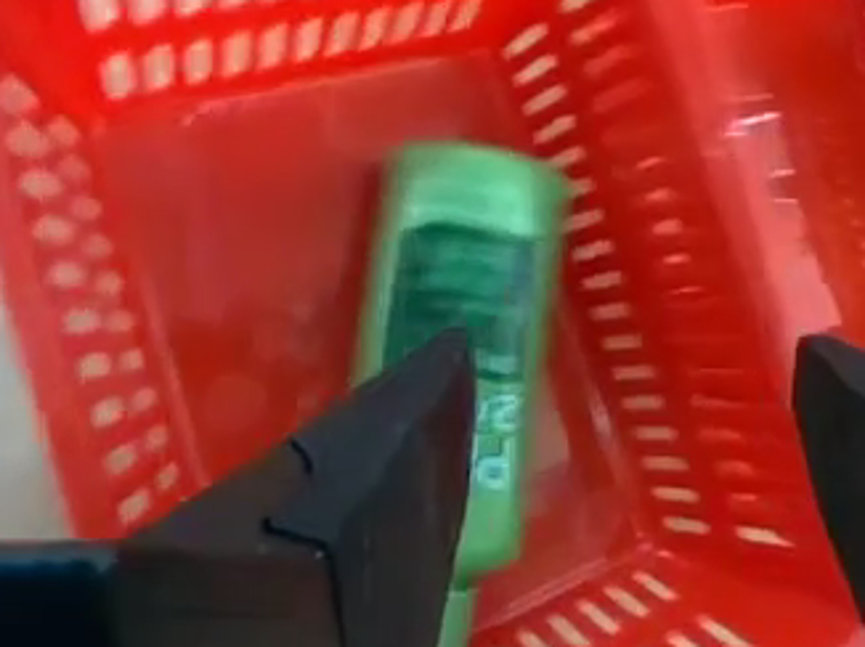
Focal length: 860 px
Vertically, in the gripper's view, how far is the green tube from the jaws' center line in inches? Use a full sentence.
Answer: On the wrist cam picture, the green tube is away from where the fingers aim, vertically, by 0.1 inches up.
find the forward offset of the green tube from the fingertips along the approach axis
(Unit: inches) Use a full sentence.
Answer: Looking down the gripper's axis, the fingertips are behind the green tube by 2.3 inches.
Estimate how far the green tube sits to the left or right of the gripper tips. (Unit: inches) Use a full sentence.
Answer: To be in line with the green tube, the fingertips should slide 1.0 inches to the left.
